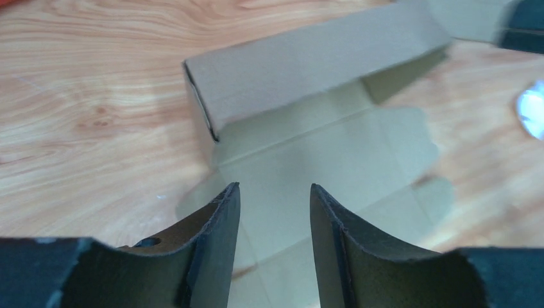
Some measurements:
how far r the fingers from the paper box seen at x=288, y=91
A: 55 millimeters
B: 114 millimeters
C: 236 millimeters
A

